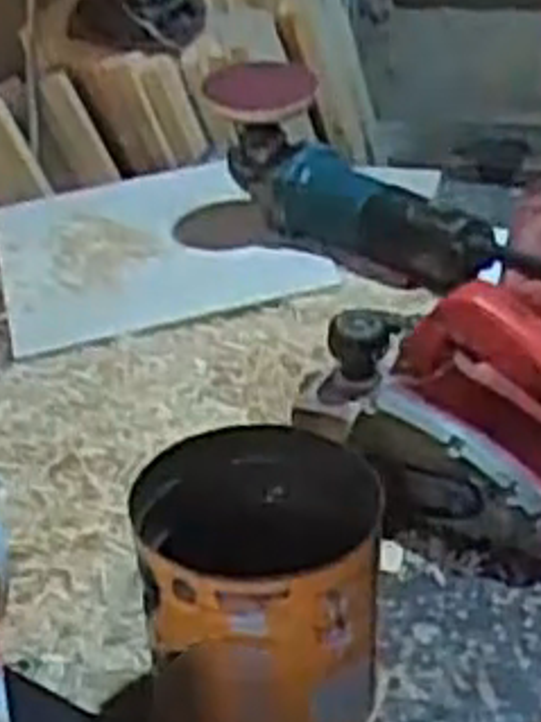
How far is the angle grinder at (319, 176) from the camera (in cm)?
113.0
